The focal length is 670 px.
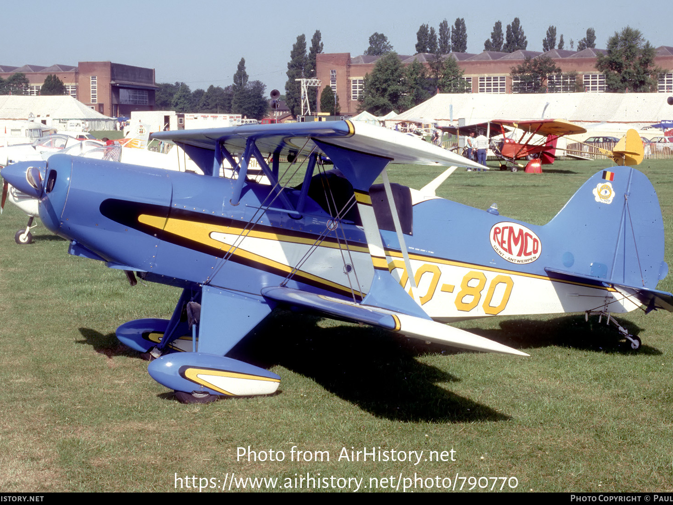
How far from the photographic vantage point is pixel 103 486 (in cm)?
409

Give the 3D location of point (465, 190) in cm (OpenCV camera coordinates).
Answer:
(422, -201, 2171)

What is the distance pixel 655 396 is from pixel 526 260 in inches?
66.8

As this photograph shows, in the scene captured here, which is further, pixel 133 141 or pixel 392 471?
pixel 133 141

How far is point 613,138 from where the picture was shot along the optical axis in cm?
4775

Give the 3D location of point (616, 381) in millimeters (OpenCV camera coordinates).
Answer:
(2515, 1156, 5961)

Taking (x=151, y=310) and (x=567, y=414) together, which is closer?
(x=567, y=414)

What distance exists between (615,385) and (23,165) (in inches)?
215

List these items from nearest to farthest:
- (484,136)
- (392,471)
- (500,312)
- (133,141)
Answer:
(392,471) → (500,312) → (133,141) → (484,136)

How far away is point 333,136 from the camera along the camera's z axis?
472cm

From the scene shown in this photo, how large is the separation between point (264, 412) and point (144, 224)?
73.4 inches

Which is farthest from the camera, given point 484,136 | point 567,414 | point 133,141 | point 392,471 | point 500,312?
point 484,136

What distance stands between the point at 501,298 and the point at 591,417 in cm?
157

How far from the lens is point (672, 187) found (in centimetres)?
2253

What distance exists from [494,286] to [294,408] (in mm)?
2321

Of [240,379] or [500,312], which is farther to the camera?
[500,312]

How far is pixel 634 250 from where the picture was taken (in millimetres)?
6840

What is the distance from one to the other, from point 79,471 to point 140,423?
80 centimetres

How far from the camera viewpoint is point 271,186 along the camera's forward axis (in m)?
6.06

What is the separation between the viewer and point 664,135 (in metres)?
49.0

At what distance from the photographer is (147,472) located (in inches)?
168

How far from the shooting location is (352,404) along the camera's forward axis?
5475 mm

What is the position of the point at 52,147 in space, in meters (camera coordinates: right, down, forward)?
(-6.43, -2.39, 15.19)
